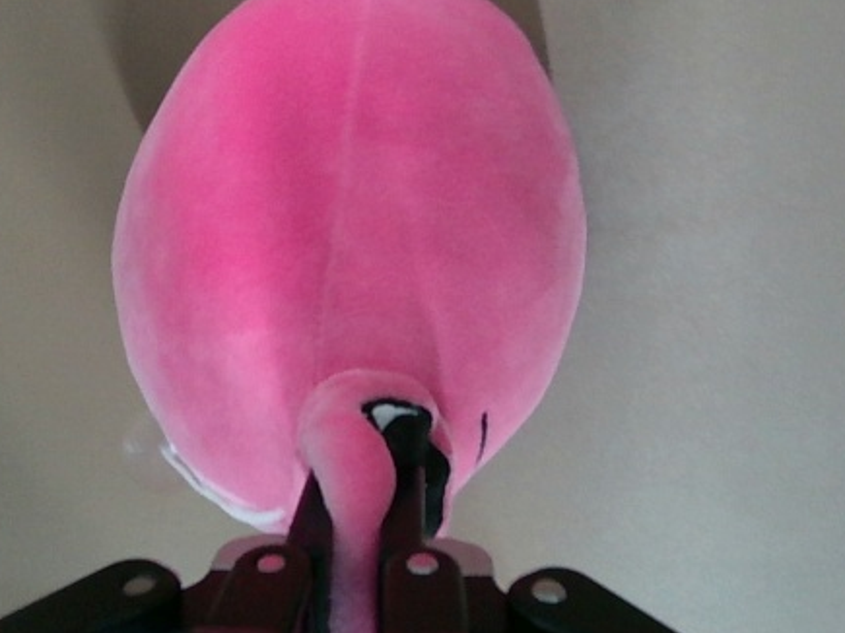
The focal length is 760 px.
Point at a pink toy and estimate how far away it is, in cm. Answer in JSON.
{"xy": [352, 214], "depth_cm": 16.2}
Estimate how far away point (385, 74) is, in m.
0.171
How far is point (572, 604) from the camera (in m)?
0.107
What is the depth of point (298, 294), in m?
0.158
